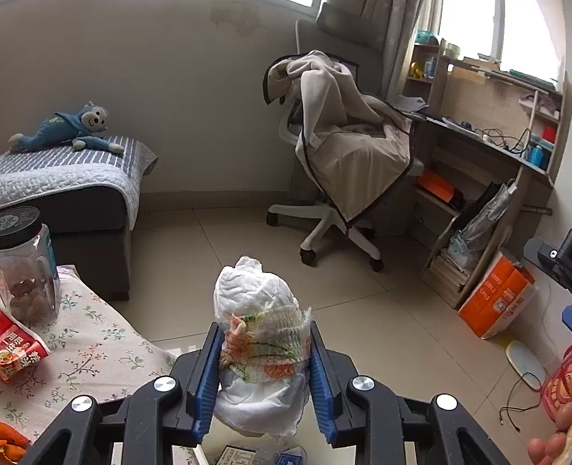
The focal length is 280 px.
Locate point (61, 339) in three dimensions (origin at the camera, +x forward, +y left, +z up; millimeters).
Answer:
(281, 314, -143)

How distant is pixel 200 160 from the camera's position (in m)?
1.24

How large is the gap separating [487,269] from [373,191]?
0.63 m

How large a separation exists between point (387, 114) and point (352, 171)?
39.5cm

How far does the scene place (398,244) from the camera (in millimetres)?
1501

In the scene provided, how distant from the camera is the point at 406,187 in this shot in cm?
144.0

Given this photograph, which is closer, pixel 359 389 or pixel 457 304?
pixel 359 389

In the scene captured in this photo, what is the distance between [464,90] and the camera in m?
1.26

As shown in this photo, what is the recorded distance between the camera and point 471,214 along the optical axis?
101.2 centimetres

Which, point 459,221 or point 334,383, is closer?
point 334,383

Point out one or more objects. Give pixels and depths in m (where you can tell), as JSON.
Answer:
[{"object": "toy monkey", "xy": [62, 129], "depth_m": 0.648}, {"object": "bed", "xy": [53, 179], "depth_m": 0.466}, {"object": "desk", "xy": [492, 138]}, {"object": "white diaper", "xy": [263, 347], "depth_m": 0.094}, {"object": "chair", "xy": [320, 231], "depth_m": 1.178}, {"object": "red wrapper", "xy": [5, 347]}]

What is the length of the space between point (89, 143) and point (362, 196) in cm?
87.0

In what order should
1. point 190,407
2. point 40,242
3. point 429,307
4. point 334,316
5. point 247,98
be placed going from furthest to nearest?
point 247,98
point 429,307
point 334,316
point 40,242
point 190,407

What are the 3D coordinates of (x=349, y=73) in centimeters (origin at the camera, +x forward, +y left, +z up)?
(92.7, -24.7, 60.1)

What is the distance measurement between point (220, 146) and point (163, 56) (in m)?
0.51

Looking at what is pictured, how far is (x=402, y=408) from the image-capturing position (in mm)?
66

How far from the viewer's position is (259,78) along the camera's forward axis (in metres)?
1.17

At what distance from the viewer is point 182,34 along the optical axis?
0.90 metres
